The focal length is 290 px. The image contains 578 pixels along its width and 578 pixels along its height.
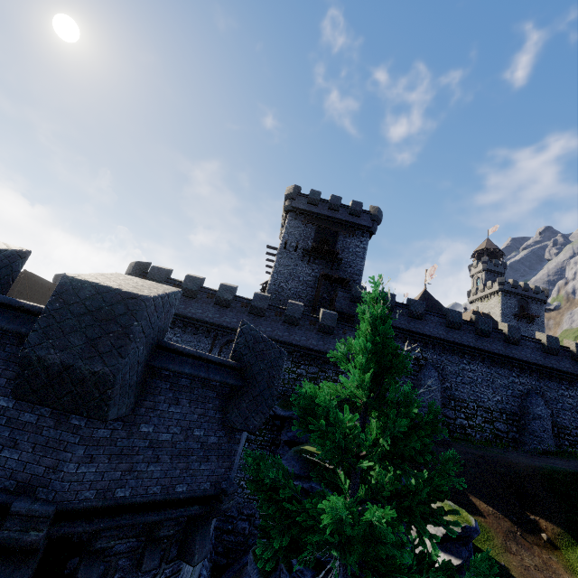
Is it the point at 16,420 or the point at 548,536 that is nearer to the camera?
the point at 16,420

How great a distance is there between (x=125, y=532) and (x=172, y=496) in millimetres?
956

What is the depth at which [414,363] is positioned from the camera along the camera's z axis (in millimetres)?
27766

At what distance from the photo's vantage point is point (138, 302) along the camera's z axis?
428 centimetres

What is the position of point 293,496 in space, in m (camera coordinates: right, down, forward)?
(0.08, 3.87, 5.39)

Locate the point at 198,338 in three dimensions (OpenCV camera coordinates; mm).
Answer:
(-7533, 4085, 23984)

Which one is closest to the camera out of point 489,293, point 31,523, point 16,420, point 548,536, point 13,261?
point 31,523

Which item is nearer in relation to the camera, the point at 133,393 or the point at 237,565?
the point at 133,393

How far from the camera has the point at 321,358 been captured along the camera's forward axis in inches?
960

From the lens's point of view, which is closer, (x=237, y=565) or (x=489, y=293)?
(x=237, y=565)

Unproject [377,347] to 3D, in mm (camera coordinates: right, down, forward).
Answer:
(1933, 1279, 6344)

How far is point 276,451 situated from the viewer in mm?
20250

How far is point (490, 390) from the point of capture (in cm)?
2761

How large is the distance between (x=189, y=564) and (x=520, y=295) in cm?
7845

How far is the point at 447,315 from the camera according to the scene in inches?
1135

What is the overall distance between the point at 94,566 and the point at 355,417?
191 inches

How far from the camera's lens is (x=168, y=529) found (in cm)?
529

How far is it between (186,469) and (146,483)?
732 mm

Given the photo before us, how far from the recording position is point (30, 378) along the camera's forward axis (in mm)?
3953

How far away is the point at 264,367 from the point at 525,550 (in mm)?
15882

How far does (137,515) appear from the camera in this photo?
4.94m

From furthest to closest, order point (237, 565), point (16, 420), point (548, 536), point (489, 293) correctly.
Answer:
point (489, 293)
point (237, 565)
point (548, 536)
point (16, 420)

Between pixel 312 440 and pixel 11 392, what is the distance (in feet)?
16.2
